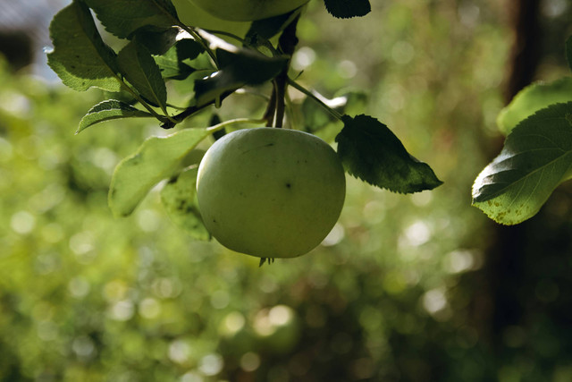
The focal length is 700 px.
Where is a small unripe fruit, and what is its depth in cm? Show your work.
Position in the image: (270, 191)
Edges: (197, 191), (343, 192)
Size in pixels = sqrt((343 - 197)**2 + (192 - 191)**2) = 146 px
True size ~ 6.5 cm
Depth = focal length * true size / size in pixels = 700 * 6.5 / 146 = 31.2 cm
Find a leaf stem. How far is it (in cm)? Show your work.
Position in the image: (315, 98)
Edges: (288, 79), (340, 118)
Size in pixels = sqrt((340 - 288)**2 + (118 - 79)**2) = 65 px
True size ~ 3.1 cm
Depth = focal length * true size / size in pixels = 700 * 3.1 / 65 = 33.4 cm
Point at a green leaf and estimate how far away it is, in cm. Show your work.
Position in the image: (381, 157)
Edges: (341, 130), (431, 189)
Size in pixels = sqrt((431 - 341)**2 + (189 - 130)**2) = 108 px
True size ~ 4.8 cm
Depth = focal length * true size / size in pixels = 700 * 4.8 / 108 = 31.1 cm
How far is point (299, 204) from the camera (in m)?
0.312
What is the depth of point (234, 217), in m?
0.313
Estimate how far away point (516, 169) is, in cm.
30.3
